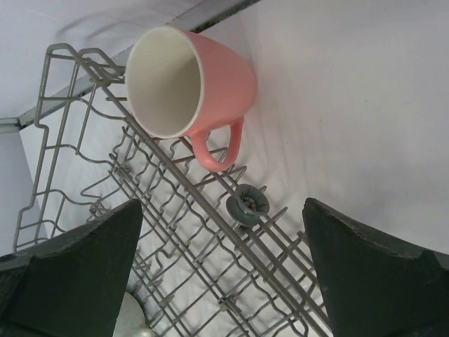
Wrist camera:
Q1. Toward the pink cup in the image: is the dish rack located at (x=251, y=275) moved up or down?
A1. Up.

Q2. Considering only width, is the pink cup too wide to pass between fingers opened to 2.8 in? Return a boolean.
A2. True

